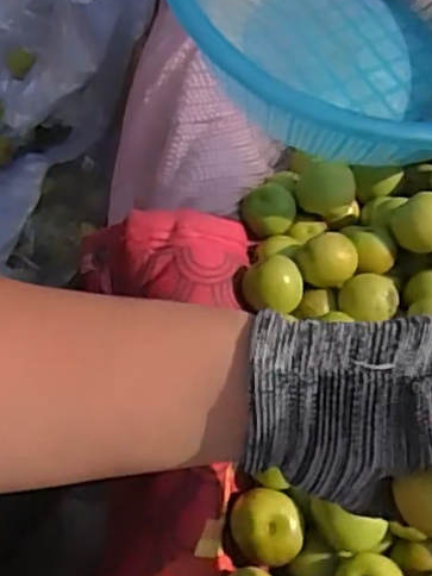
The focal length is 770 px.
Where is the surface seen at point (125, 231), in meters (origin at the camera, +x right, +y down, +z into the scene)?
(-0.056, -0.035, 0.464)

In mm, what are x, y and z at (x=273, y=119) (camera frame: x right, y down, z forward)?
(31, -94, 429)

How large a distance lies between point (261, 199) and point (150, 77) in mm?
144

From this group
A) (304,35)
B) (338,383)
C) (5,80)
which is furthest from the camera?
(5,80)

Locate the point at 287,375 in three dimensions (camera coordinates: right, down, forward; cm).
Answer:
(2.2, 2.8, 25.0)

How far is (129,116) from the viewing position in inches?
22.00

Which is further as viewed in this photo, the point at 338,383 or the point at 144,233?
the point at 144,233

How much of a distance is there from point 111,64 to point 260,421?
0.656m

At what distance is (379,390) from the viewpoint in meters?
0.235

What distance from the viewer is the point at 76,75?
32.45 inches

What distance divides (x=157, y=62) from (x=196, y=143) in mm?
95

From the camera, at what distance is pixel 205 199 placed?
480 mm

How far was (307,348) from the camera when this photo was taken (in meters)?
0.252

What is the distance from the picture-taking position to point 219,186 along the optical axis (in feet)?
1.586

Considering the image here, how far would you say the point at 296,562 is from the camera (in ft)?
1.285

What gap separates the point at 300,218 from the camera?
0.489m

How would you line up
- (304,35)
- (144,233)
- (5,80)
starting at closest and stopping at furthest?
(144,233) < (304,35) < (5,80)

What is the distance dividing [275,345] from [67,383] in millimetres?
72

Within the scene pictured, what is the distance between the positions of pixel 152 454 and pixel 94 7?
63.3 centimetres

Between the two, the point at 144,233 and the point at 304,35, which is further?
the point at 304,35

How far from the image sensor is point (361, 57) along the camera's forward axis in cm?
54.8

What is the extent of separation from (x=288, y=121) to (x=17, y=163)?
1.692ft

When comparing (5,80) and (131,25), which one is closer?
(131,25)
